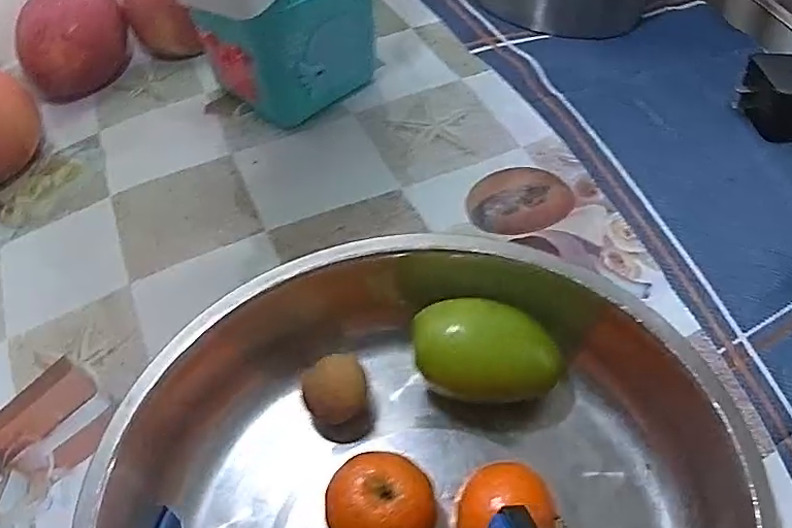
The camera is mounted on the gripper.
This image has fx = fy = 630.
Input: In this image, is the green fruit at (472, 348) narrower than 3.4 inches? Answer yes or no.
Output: yes
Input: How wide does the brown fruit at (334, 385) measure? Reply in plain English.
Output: The true width of the brown fruit at (334, 385) is 1.0 inches.
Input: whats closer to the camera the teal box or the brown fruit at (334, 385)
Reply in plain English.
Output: Between the brown fruit at (334, 385) and the teal box, the nearer to the camera turns out to be the brown fruit.
